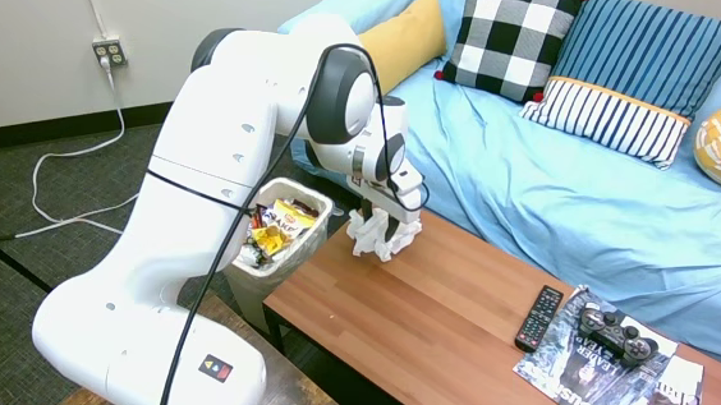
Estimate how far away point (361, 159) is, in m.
0.92
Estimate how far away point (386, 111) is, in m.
0.94
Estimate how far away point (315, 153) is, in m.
0.94
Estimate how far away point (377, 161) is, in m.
0.91
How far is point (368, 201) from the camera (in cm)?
115.7
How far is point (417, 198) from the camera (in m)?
1.04
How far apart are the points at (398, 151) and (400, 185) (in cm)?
10.6
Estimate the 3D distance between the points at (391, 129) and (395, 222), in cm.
25.4
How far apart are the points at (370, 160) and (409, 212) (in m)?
0.19
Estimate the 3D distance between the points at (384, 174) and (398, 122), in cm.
11.0
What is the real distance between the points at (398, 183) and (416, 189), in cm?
5.1
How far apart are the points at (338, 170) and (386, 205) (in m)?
0.18
